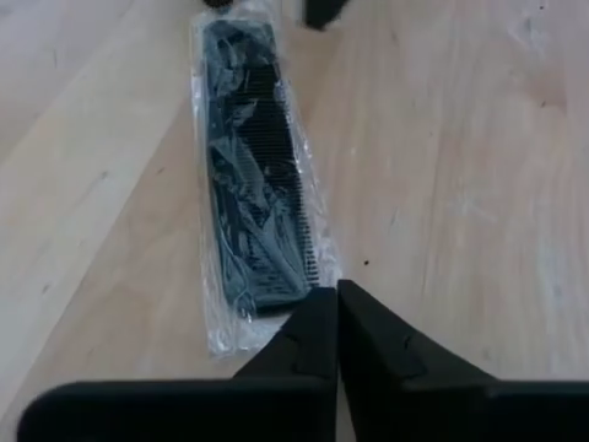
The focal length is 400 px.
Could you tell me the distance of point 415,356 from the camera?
2.58 inches

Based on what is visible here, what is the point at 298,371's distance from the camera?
0.202 ft

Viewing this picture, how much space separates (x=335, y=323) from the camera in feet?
0.267

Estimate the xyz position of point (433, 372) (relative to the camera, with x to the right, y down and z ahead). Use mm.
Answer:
(22, 24, 62)

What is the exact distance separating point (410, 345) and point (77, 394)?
0.052m

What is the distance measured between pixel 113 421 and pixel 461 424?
0.114 feet

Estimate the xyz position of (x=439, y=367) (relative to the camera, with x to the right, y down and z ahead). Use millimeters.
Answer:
(23, 24, 64)

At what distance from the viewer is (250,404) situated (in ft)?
0.118

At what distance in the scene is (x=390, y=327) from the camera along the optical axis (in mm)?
77

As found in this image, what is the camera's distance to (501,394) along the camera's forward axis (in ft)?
0.118

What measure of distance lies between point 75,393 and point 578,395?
4.7 cm

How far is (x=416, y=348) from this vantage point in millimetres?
69

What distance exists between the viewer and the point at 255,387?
0.036 m

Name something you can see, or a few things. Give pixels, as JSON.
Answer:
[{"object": "wrapped black comb", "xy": [255, 184]}, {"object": "tabletop", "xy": [513, 184]}]
